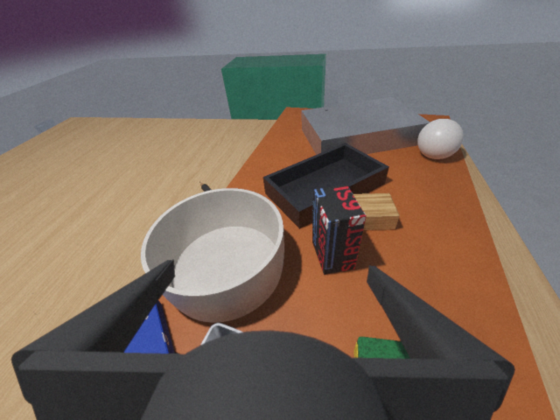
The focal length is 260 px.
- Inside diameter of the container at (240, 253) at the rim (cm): 12.0 cm
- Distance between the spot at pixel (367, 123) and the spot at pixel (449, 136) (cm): 11.4 cm
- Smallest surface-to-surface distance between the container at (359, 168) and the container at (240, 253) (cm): 3.0 cm
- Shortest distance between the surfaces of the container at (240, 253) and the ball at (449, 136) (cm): 25.5 cm
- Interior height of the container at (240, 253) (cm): 5.3 cm
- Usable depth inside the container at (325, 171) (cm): 2.3 cm
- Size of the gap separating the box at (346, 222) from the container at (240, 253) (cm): 3.3 cm
